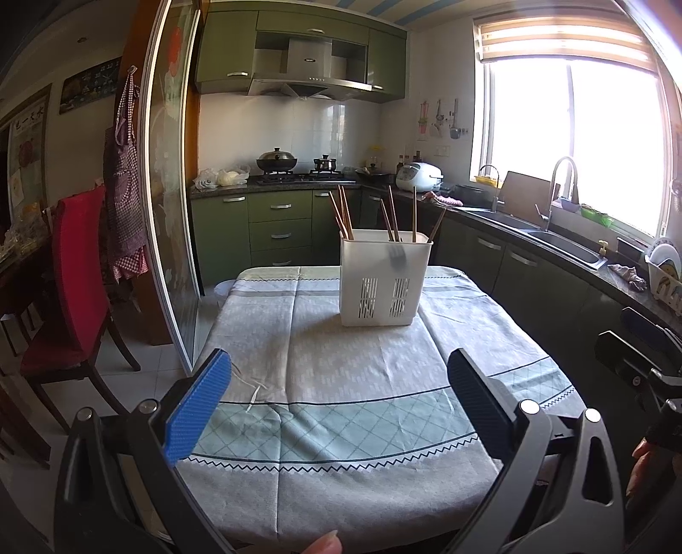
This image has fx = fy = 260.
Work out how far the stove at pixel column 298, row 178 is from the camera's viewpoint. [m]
It's roughly 1.909 m from the lens.

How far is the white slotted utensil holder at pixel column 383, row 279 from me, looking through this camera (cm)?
The depth is 41.0 cm.

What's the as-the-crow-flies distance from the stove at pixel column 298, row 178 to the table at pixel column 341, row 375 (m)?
They're about 1.836 m apart.

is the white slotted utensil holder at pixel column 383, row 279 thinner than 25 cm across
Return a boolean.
true

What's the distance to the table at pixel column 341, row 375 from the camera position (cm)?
It's roughly 34.8 cm from the lens.

